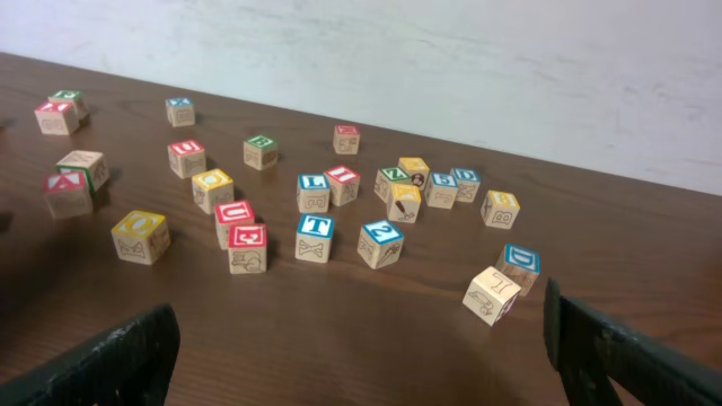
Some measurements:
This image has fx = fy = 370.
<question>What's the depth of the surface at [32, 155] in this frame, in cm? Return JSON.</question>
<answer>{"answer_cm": 40.1}</answer>
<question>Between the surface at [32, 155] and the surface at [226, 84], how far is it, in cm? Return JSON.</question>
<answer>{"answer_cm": 29.0}</answer>
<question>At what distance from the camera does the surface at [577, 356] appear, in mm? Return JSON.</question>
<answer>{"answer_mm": 84}</answer>
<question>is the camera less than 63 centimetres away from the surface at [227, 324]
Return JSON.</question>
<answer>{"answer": true}</answer>
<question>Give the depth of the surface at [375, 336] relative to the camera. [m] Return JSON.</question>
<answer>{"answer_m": 0.272}</answer>
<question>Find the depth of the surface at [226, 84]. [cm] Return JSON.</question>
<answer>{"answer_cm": 60.9}</answer>
